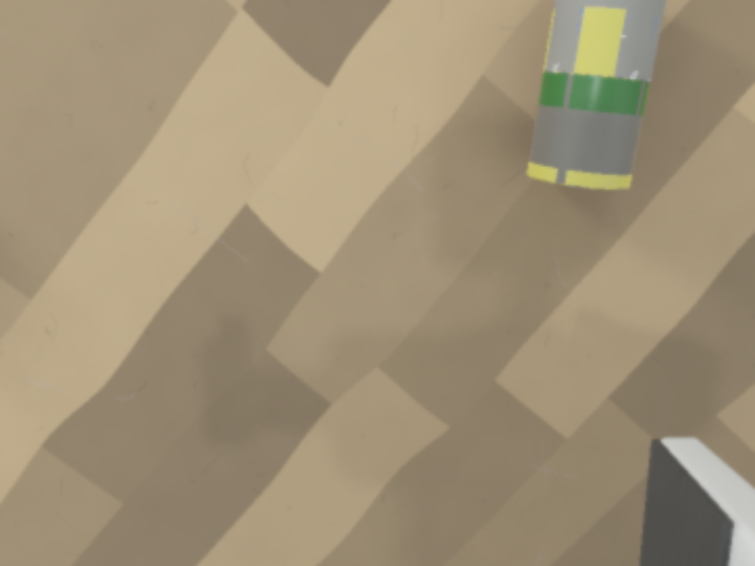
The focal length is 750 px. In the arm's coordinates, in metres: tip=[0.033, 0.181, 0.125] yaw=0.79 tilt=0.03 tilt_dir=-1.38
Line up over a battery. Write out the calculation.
Battery: pixel (595, 80)
Where the gripper would land: (329, 256)
Error right in the image ≈ 0.082 m
Error up in the image ≈ 0.061 m
Image right, in the arm's axes = (cos(yaw), sin(yaw)) = (cos(0.79), sin(0.79)) = (0.704, 0.710)
Image up, in the arm's axes = (-sin(yaw), cos(yaw)) = (-0.710, 0.704)
Move = error right × image right + error up × image up = 0.082 × (0.704, 0.710) + 0.061 × (-0.710, 0.704) = (0.014, 0.101) m
Target = tip + move = (0.033, 0.181) + (0.014, 0.101) = (0.047, 0.282) m
Length of the move = √(0.014² + 0.101²) = 0.102 m
Lined up to begin with (within 0.02 m)? 0.102 ≥ 0.02, so no
